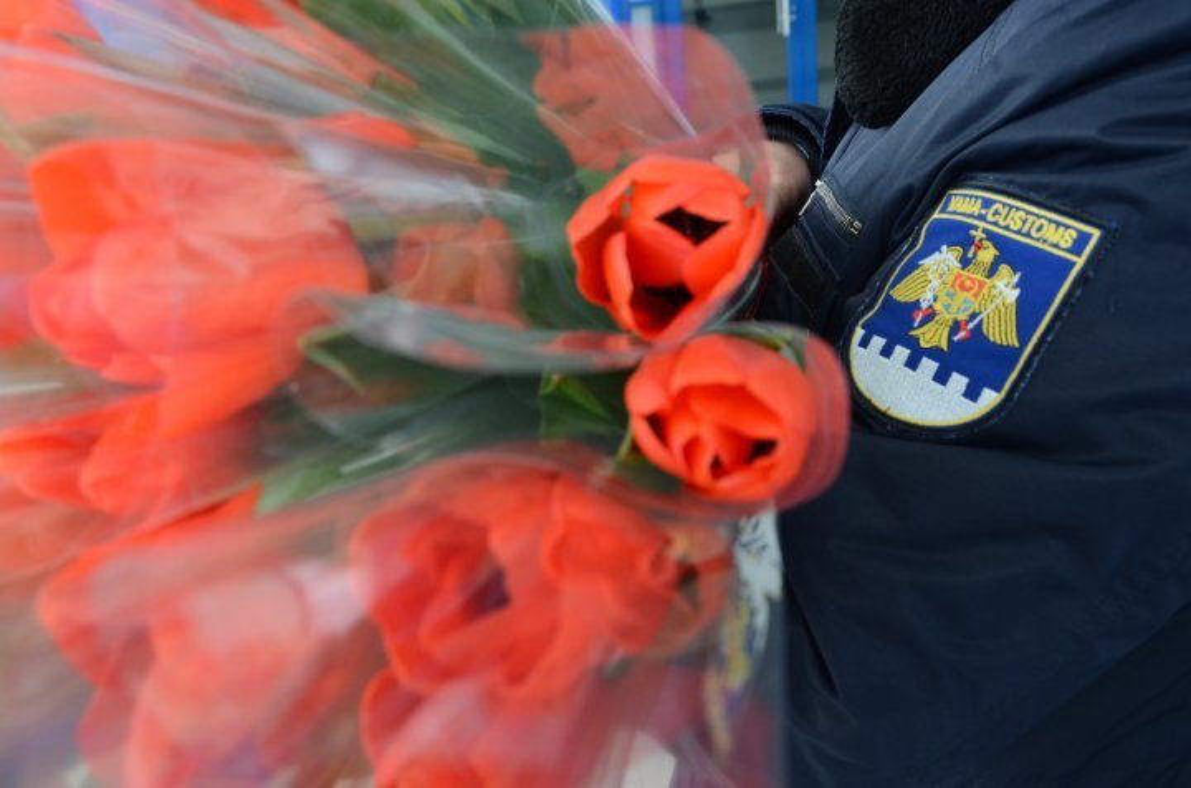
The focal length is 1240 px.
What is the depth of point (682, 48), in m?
0.433
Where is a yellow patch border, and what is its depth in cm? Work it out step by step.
Position in the image: (998, 230)
Endpoints: (872, 406), (1057, 214)
Apparent size = sqrt((1057 - 872)^2 + (406 - 214)^2) = 267 px
True size: about 9.0 cm
Depth = focal length * true size / apparent size = 1240 * 9.0 / 267 = 41.8 cm
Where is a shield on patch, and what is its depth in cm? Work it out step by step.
Position in the image: (965, 308)
Endpoints: (879, 411), (1047, 209)
Apparent size = sqrt((1047 - 879)^2 + (411 - 209)^2) = 263 px
True size: about 9.0 cm
Depth = focal length * true size / apparent size = 1240 * 9.0 / 263 = 42.4 cm
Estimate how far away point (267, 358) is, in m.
0.352
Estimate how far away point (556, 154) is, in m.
0.407
